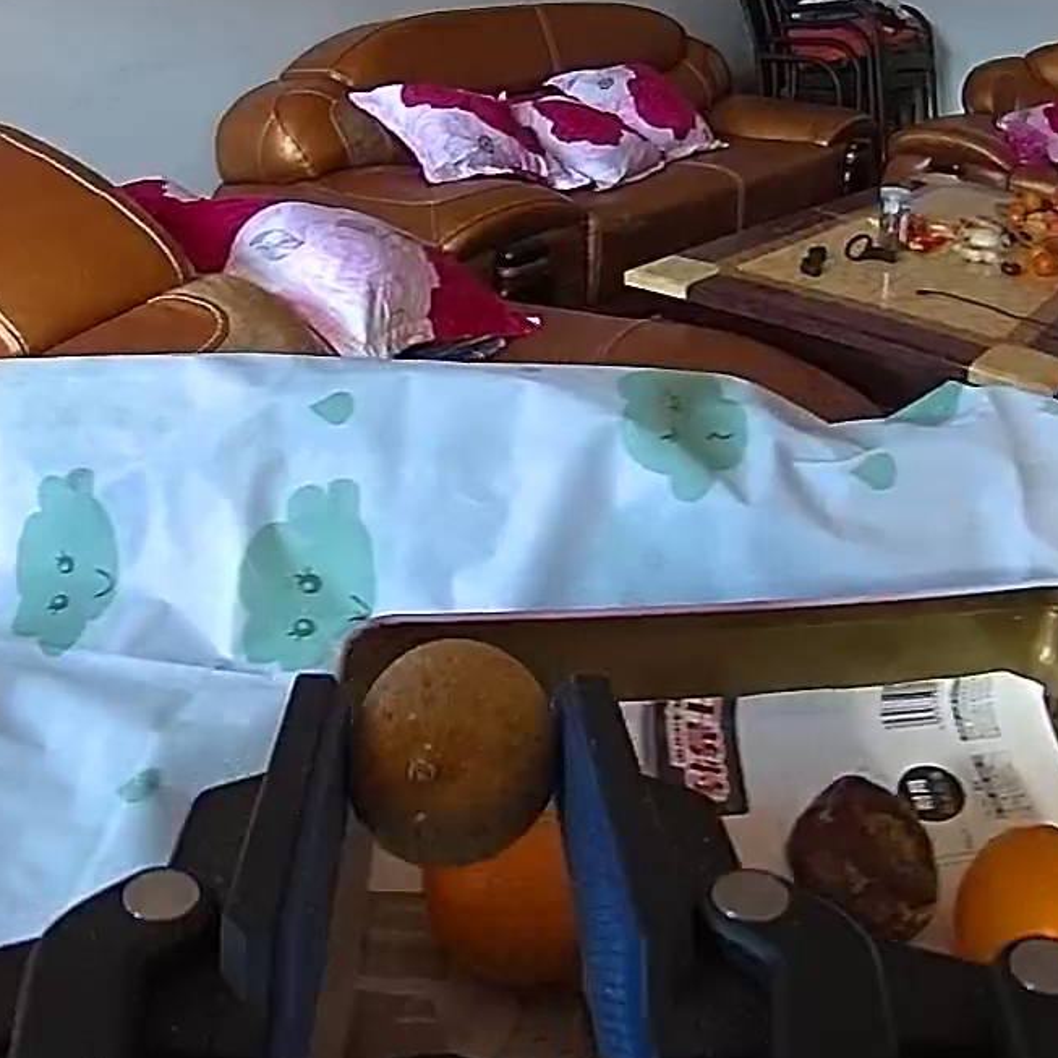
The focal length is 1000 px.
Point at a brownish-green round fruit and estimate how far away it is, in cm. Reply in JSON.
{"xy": [452, 747], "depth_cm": 10.8}
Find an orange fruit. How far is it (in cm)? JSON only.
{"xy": [1039, 878], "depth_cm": 16.2}
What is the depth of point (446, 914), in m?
0.187
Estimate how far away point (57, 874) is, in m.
0.220
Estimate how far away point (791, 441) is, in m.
0.285
